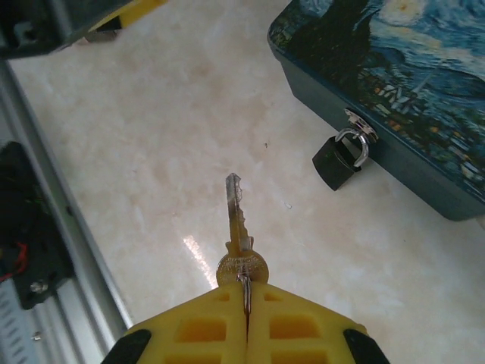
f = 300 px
Prompt: A rope from the camera is just long enough to reach the key seen at column 241, row 259. Would it reach the padlock too?
Response: no

Prompt: Numbering them 1 and 2 from the left in this photo, which gets number 1, the padlock or the key seen at column 241, row 259?
Response: the key

Prompt: If the arms must not cross, with one working from the image's left and the other from its right, which object goes to the left arm, the padlock or the key seen at column 241, row 259?
Response: the key

Prompt: Turn the image upside down: which of the padlock or the key seen at column 241, row 259 would now appear lower?
Response: the padlock

